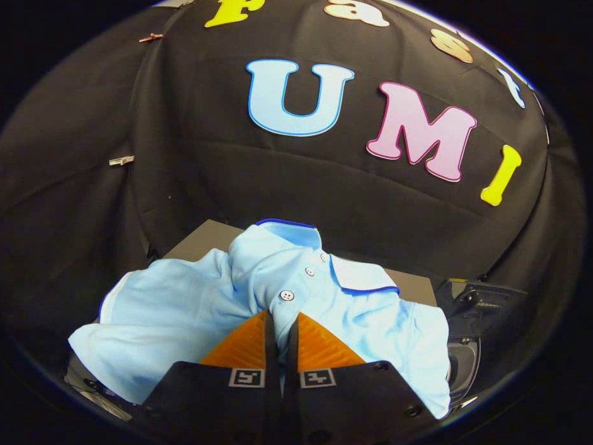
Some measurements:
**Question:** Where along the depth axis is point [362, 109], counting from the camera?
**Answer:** 21.4 inches

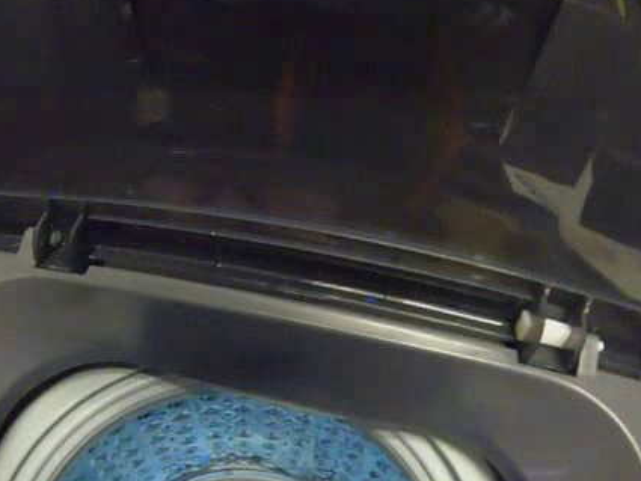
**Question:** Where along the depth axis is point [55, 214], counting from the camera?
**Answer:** 8.4 inches

